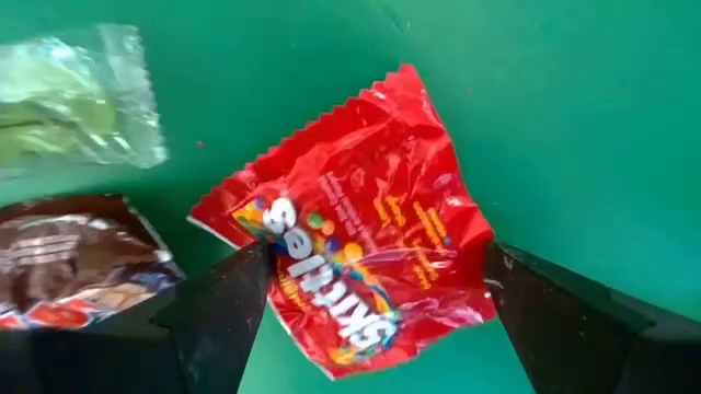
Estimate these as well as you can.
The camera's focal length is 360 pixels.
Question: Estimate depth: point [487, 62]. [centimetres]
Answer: about 9.7 cm

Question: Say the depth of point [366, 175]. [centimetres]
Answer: about 9.6 cm

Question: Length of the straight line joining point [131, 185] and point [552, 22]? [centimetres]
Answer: about 13.2 cm

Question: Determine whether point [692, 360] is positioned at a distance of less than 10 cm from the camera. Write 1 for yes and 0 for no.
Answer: 1

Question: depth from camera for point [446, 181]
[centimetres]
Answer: about 9.7 cm

